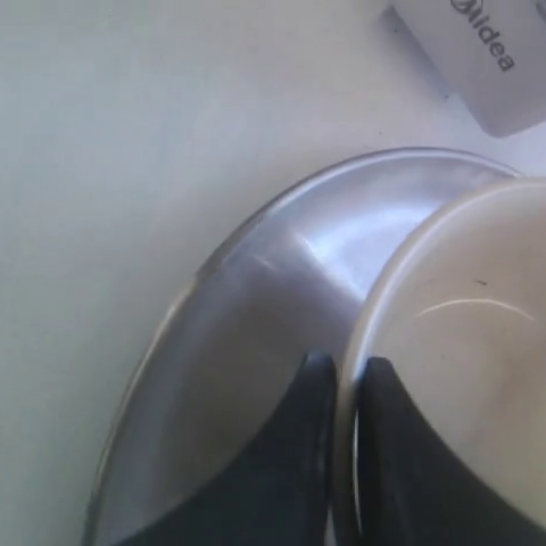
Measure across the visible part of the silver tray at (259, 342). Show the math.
Actual size ≈ 16.2 cm
Edge pixels: (95, 486), (432, 149)
Size in the image = √((432 − 95)² + (486 − 149)²) = 477 px
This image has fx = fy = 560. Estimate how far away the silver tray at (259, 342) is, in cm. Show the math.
Depth = focal length × actual size ÷ size in the image = 560 × 16.2 ÷ 477 = 19.0 cm
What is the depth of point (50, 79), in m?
0.169
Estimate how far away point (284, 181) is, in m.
0.204
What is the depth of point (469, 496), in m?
0.070
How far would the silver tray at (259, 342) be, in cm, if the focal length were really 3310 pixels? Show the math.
Depth = focal length × actual size ÷ size in the image = 3310 × 16.2 ÷ 477 = 112.4 cm
